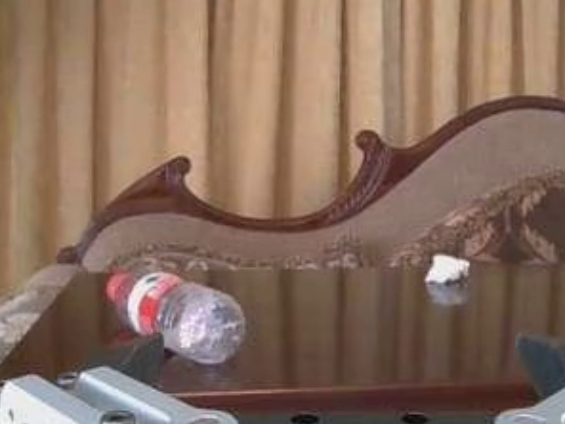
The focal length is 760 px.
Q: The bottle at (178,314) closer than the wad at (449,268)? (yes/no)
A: Yes.
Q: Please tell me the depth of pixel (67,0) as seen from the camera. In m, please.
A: I'd estimate 2.592 meters.
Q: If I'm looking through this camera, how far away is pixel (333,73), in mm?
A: It's about 2699 millimeters away.
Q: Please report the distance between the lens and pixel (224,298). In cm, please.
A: 66.0 centimeters.
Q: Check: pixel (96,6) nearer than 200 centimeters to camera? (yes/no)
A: No.
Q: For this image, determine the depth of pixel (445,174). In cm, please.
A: 222.9 centimeters.
